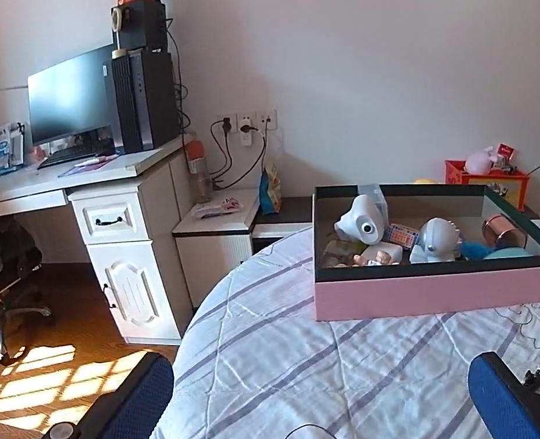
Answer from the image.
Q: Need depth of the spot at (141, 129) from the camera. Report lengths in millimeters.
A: ~1228 millimeters.
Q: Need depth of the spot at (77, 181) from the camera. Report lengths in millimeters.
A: ~1099 millimeters.
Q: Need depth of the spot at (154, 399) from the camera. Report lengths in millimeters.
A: ~91 millimeters.
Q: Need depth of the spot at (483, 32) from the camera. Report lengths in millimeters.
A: ~1192 millimeters.
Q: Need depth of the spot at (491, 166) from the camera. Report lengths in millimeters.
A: ~1268 millimeters.
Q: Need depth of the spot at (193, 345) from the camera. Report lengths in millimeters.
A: ~321 millimeters.
